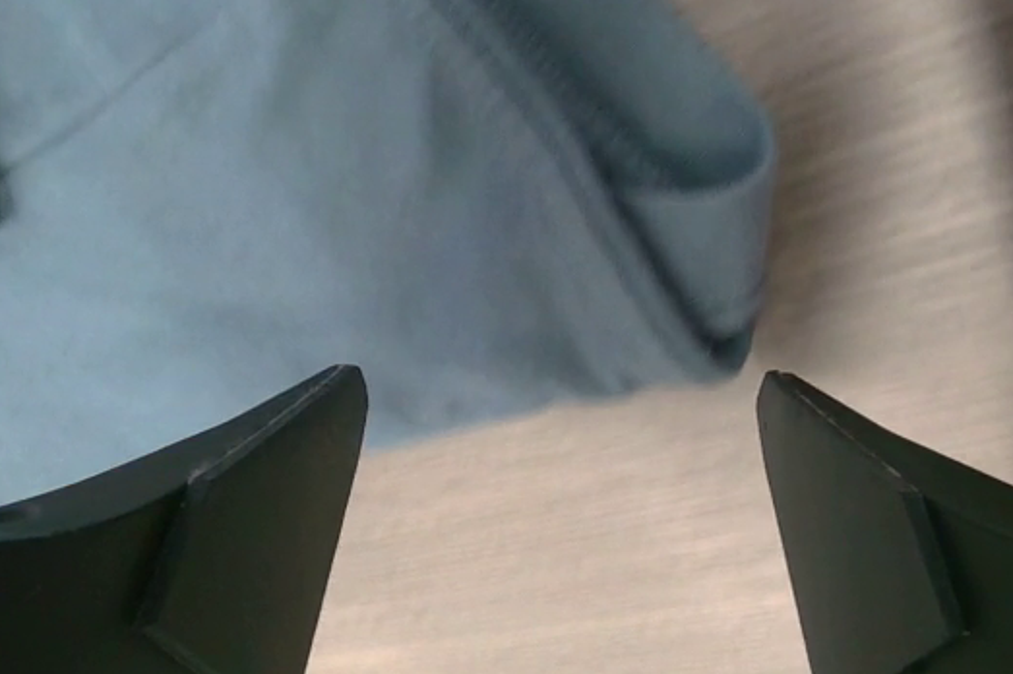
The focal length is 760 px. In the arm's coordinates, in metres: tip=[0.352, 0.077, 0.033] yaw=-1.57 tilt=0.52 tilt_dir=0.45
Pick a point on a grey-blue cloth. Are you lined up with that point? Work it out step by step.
Grey-blue cloth: at (303, 113)
Where the gripper would land: (578, 347)
Error right in the image: about -0.058 m
Error up in the image: about 0.049 m
Image right, in the arm's axes = (cos(yaw), sin(yaw)) = (cos(-1.57), sin(-1.57)) = (0.001, -1.000)
Image up, in the arm's axes = (-sin(yaw), cos(yaw)) = (1.000, 0.001)
Move = error right * image right + error up * image up = -0.058 * (0.001, -1.000) + 0.049 * (1.000, 0.001) = (0.049, 0.058) m
Target = tip + move = (0.352, 0.077) + (0.049, 0.058) = (0.401, 0.135) m
Distance to move = sqrt(0.049^2 + 0.058^2) = 0.076 m
Lined up (within 0.02 m)? 0.076 >= 0.02, so no
